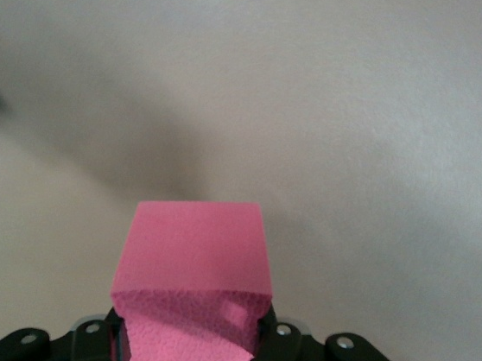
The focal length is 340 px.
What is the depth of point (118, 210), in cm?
26.9
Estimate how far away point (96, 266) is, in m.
0.29
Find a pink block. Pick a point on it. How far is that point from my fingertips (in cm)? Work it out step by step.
Where the fingertips would meet: pixel (196, 310), depth ~ 16.4 cm
Pink block: pixel (191, 290), depth ~ 12.1 cm
Forward = object depth - fingertip depth = 12.1 - 16.4 = -4.3 cm
Right of the fingertips ~ 0.1 cm
Down from the fingertips ~ -2.4 cm
Total distance = sqrt(forward**2 + right**2 + down**2) = sqrt((-4.3)**2 + 0.1**2 + (-2.4)**2) = 4.9 cm
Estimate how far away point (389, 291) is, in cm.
26.3
